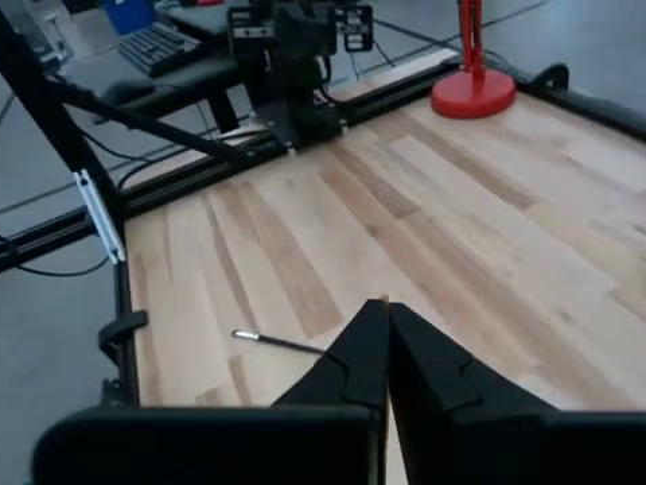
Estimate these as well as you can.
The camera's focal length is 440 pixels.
Query: How far is point (521,59) from me, looking through this camera?
Result: roughly 2.811m
Query: Which is further into the scene, point (166,74) or point (207,233)?
Result: point (166,74)
Query: Find the distance between point (291,350) and the camera.
Result: roughly 0.472m
Query: From where this photo was taken, how far away is point (10,108)?
Result: roughly 4.135m
Query: camera to point (526,381) distance pls
Result: roughly 0.383m
Query: Point (66,294) is how far from the camera?
Result: roughly 2.068m
Query: I'd like to know the distance between point (291,350) and point (526,381).
Result: roughly 0.235m
